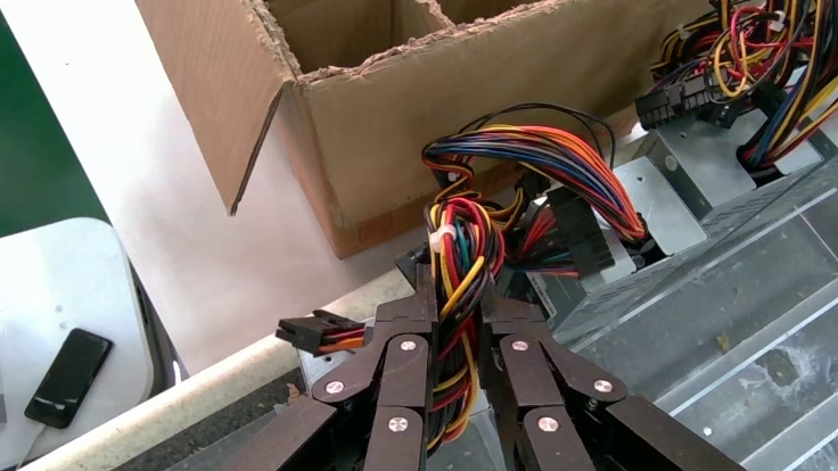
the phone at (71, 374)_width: 8.5 centimetres
